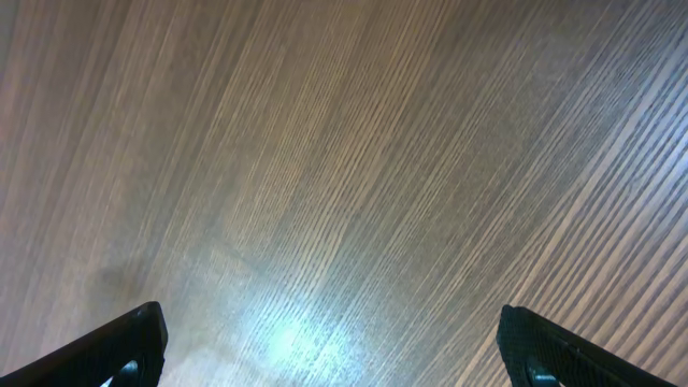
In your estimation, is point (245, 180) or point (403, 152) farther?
point (245, 180)

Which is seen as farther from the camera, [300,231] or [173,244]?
[173,244]

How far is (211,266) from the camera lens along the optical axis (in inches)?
11.64

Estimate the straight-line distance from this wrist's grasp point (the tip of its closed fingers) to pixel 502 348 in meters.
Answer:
0.05

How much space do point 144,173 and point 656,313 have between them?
1.270ft

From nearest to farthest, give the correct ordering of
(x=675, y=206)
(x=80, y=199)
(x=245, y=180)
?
(x=675, y=206), (x=245, y=180), (x=80, y=199)

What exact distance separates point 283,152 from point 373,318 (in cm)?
14.2

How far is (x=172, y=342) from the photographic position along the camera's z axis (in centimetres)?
31.6

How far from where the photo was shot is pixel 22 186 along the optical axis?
352mm

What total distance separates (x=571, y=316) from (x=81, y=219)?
41.8 centimetres

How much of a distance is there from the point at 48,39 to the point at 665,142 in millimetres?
489

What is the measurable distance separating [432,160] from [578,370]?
0.18 metres

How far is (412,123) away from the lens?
23.8 cm

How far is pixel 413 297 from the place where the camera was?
0.25 meters

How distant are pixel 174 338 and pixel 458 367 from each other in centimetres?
24.5

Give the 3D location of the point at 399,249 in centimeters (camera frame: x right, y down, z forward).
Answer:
(4.2, 4.1, 24.9)

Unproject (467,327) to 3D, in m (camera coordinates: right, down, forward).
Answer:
(0.088, 0.094, 0.241)

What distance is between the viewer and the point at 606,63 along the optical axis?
0.20m

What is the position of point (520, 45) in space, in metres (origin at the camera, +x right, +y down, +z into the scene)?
(0.112, -0.091, 0.215)

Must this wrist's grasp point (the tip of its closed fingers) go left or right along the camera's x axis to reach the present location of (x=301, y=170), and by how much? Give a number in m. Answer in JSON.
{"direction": "left", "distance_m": 0.029}

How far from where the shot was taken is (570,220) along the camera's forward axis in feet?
0.71

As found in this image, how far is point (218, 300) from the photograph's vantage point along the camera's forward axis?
0.975ft

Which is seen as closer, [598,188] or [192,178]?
[598,188]

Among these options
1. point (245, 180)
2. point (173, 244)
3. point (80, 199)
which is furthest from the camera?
point (80, 199)

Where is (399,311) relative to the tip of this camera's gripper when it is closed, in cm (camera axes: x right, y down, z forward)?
(4.3, 5.2, 15.9)

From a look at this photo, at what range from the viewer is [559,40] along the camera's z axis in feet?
0.69

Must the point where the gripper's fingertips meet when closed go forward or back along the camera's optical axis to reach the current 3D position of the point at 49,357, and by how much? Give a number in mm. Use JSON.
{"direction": "back", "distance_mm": 32}
